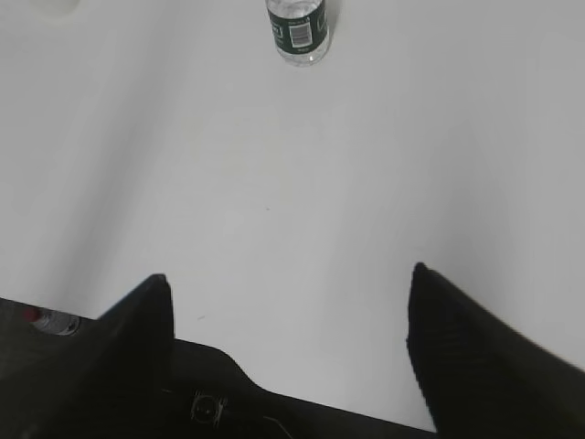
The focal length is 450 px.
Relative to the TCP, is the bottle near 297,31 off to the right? Yep
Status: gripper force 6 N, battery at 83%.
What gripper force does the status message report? The status message reports a gripper force of 6 N.
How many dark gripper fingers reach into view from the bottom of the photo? Two
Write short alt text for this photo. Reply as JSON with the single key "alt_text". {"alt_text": "A mostly bare white surface seen from above, with dark gripper fingers in the foreground"}
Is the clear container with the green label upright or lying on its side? Upright
